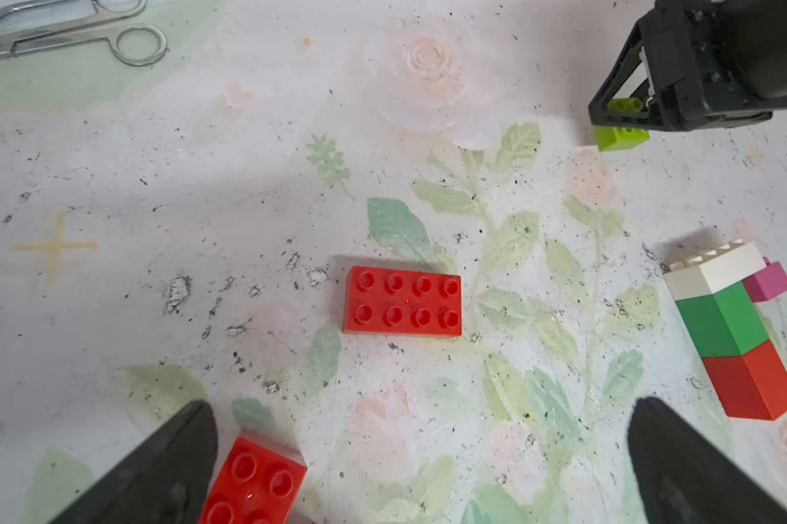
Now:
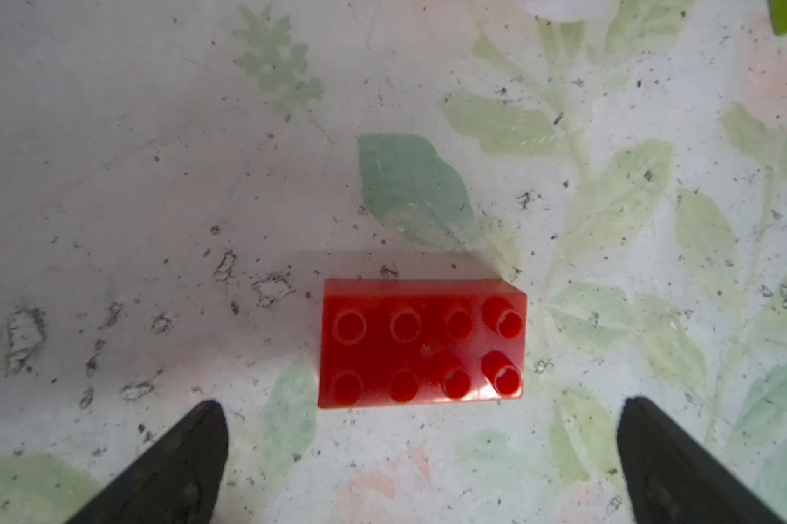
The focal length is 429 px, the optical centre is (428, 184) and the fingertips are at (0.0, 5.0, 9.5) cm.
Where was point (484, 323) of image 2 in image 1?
[438, 288]
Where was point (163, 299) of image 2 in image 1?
[257, 277]
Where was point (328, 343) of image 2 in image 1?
[355, 290]
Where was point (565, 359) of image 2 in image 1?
[488, 334]
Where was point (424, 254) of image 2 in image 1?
[403, 263]
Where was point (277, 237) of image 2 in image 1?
[322, 247]
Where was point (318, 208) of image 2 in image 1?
[345, 233]
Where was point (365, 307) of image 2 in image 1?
[375, 273]
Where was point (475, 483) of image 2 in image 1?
[437, 414]
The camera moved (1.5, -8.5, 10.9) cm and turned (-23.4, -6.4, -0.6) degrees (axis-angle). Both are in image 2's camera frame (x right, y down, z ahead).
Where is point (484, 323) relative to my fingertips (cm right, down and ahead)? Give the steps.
Same point in image 1: (438, 288)
Lens distortion: small
With the camera's turn undone = (438, 288) rotated by (23.4, 6.4, 0.6) degrees = (486, 110)
Parallax in y = 110 - 323 = -213 px
Pixels from centre = 110 - 184 = -74 px
Depth = (focal length * move down - pixels from centre * move ahead) / parallax = (429 * (-8.5) - (-74) * 10.9) / (-213) = (-3646.5 - (-806.6)) / (-213) = -2839.9 / (-213) = 13.3 cm
Right of the camera: about 1.7 cm
Down from the camera: about 4.0 cm
From the fingertips = (right, down, depth) - fingertips = (1.7, 4.0, 13.3) - (0.0, 5.0, 9.5) = (1.7, -1.0, 3.8) cm
Between the fingers? no
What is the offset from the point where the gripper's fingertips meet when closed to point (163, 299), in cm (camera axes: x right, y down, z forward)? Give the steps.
Same point in image 1: (257, 277)
Lens distortion: small
With the camera's turn undone = (257, 277) rotated by (23.4, 6.4, 0.6) degrees = (311, 97)
Parallax in y = 97 - 299 = -202 px
Pixels from centre = 97 - 184 = -87 px
Depth = (focal length * move down - pixels from centre * move ahead) / parallax = (429 * (-8.5) - (-87) * 10.9) / (-202) = (-3646.5 - (-948.3)) / (-202) = -2698.2 / (-202) = 13.4 cm
Right of the camera: about -8.3 cm
Down from the camera: about 3.4 cm
From the fingertips = (right, down, depth) - fingertips = (-8.3, 3.4, 13.4) - (0.0, 5.0, 9.5) = (-8.3, -1.6, 3.9) cm
Between the fingers? no
